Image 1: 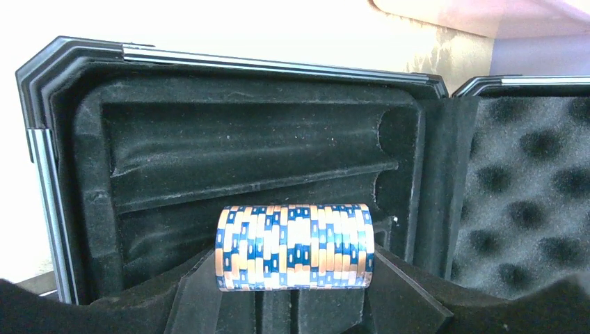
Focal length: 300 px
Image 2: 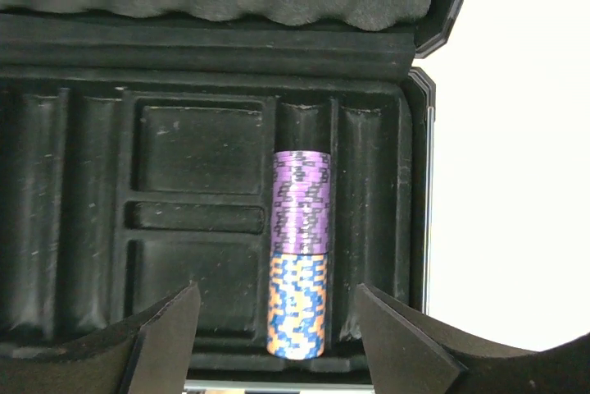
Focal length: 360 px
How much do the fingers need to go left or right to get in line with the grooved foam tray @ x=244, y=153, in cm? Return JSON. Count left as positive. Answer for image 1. {"left_cm": 2.8}
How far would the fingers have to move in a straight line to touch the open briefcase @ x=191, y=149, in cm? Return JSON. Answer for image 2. {"estimate_cm": 15.9}
